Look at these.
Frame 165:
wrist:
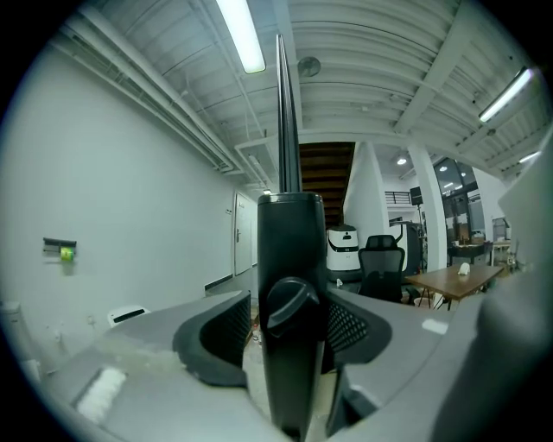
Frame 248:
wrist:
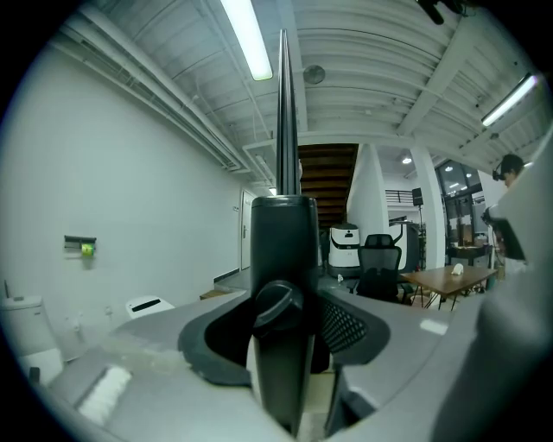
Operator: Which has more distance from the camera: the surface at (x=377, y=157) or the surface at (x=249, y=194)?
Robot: the surface at (x=249, y=194)
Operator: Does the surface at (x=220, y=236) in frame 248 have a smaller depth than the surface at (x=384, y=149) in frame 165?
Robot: yep
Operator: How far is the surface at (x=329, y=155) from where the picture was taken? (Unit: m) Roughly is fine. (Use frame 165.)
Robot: 2.2 meters
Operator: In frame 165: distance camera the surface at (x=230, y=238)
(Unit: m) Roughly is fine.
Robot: 2.8 meters
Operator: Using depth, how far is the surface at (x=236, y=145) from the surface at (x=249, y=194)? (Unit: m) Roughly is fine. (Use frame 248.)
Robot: 1.5 meters
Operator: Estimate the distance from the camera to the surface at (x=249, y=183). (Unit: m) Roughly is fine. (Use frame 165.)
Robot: 3.5 meters
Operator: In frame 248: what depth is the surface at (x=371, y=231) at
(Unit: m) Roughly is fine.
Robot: 2.0 meters
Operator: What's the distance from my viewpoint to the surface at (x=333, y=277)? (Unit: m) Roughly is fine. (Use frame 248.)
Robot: 2.2 meters
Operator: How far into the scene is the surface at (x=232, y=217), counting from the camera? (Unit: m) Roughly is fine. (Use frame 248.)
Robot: 2.8 meters
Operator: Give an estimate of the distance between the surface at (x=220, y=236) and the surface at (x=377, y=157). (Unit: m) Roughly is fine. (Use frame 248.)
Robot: 3.1 meters
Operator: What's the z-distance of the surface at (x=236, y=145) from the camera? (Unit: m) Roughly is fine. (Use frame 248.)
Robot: 2.1 meters
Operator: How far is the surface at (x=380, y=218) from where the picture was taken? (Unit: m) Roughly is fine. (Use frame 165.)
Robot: 1.6 meters
